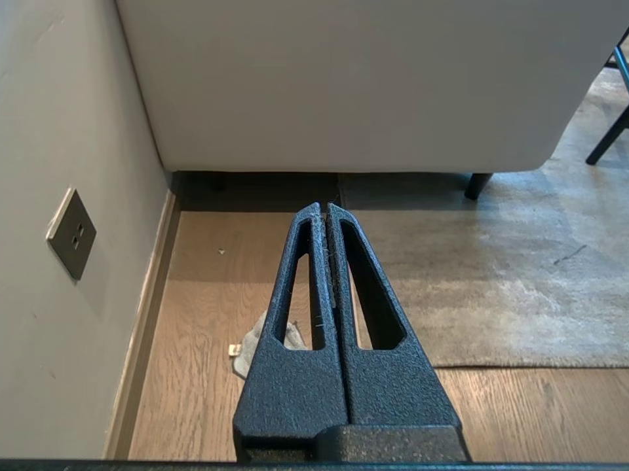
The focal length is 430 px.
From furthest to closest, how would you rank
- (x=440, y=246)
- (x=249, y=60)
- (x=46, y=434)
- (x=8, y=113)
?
(x=440, y=246) → (x=249, y=60) → (x=46, y=434) → (x=8, y=113)

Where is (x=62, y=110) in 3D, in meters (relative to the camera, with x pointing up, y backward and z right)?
(0.149, -0.490, -0.299)

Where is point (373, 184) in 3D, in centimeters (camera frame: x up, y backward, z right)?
(13.1, -112.3, 15.1)

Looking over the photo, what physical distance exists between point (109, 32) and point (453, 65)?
568mm

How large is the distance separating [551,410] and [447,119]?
567 millimetres

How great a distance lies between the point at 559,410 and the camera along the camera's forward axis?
782mm

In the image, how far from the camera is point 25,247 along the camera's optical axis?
1.357 feet

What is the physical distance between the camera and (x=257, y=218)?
3.394ft

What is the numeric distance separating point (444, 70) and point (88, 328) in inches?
28.03

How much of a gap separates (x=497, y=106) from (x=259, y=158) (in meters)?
0.475

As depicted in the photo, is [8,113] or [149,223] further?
[149,223]

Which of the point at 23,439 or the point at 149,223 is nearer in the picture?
the point at 23,439

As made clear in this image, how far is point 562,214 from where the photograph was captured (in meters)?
1.096

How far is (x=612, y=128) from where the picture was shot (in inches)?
46.11

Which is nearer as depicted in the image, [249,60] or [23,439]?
[23,439]

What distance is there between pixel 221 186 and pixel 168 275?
285mm

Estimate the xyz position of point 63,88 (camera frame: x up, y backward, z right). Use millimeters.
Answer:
(175, -491, -299)

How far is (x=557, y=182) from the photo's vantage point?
3.851ft

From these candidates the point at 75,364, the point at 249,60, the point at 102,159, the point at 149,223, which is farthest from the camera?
the point at 149,223

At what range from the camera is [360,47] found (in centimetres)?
73.2

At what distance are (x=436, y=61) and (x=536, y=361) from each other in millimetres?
587

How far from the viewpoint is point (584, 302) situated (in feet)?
3.043

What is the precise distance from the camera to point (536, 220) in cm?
107.6
